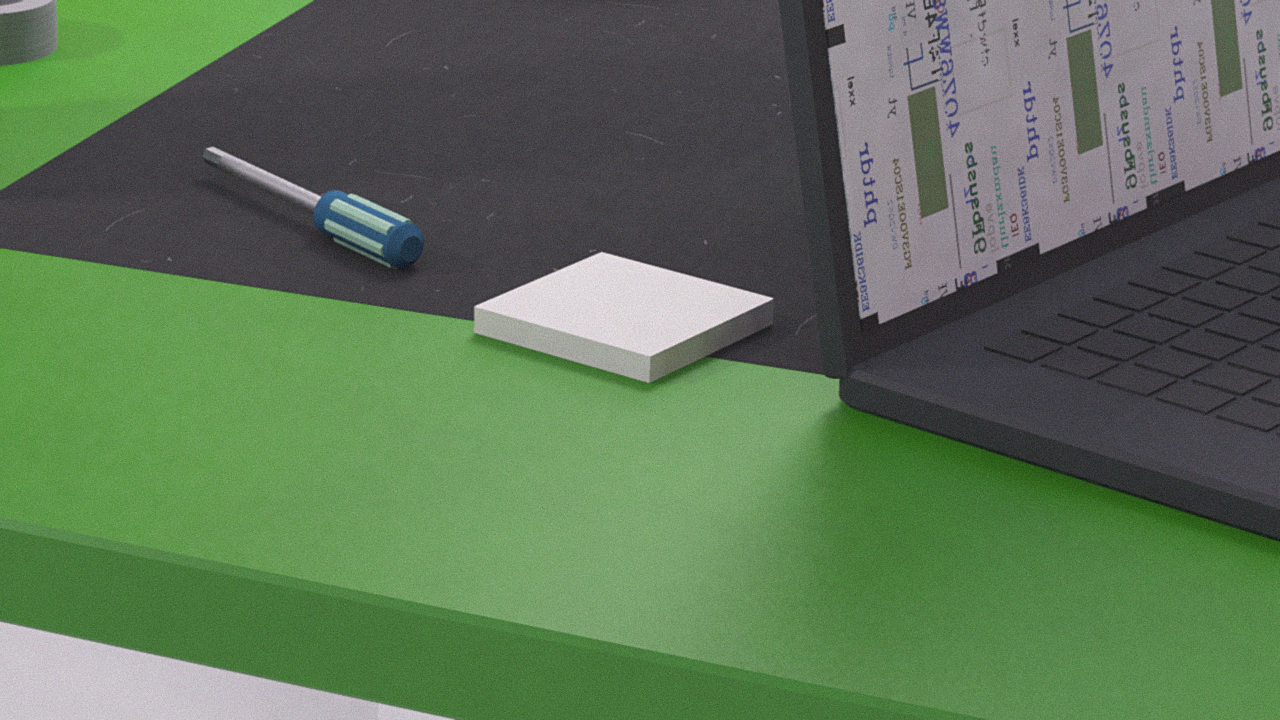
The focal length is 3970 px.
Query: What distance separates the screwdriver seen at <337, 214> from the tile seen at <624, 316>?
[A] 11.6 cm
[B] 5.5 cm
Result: A
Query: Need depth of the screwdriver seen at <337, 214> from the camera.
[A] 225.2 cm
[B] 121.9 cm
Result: B
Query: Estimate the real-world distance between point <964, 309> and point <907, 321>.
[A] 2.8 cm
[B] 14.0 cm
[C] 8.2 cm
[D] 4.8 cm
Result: A
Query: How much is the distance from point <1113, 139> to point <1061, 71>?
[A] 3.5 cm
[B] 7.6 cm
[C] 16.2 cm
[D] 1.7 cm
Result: A
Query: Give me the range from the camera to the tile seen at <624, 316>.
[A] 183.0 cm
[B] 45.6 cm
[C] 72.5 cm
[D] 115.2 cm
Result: D
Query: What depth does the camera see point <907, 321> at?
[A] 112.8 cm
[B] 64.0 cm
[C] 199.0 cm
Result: A
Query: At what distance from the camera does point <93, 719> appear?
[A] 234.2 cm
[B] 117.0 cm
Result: A
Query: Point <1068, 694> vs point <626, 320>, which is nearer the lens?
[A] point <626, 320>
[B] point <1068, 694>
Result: B
